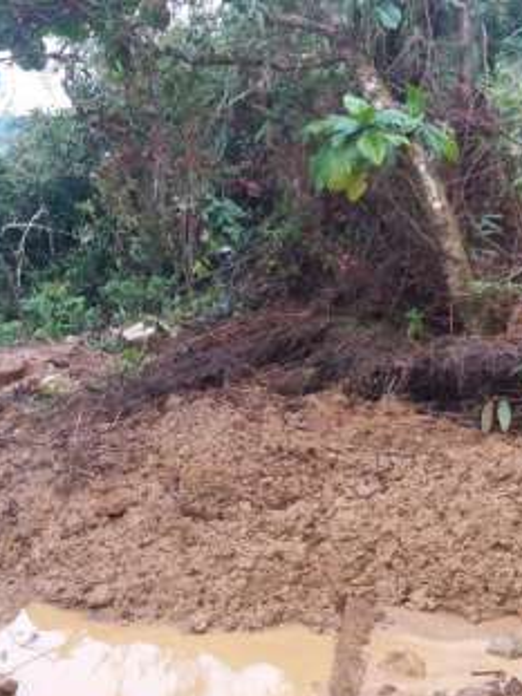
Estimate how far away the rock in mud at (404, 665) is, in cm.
371.1
